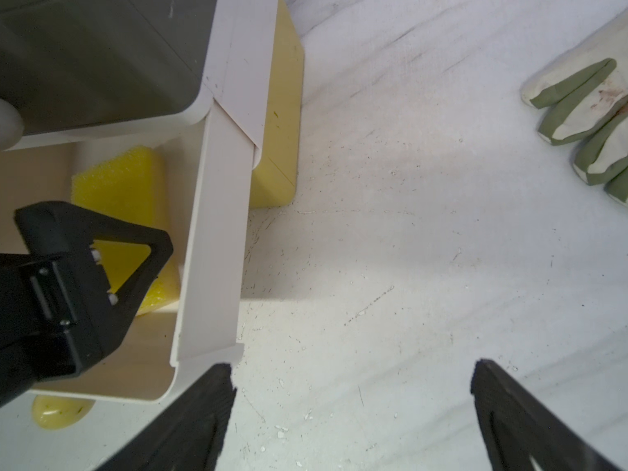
Query: Does the yellow sponge located at x=118, y=179 lie within pixel columns width / 2 to width?
1) no
2) yes
Result: 1
Query: Were the yellow sponge located at x=118, y=179 dragged directly toward the gripper, would it drift left or right in this view?
1) right
2) left
Result: 1
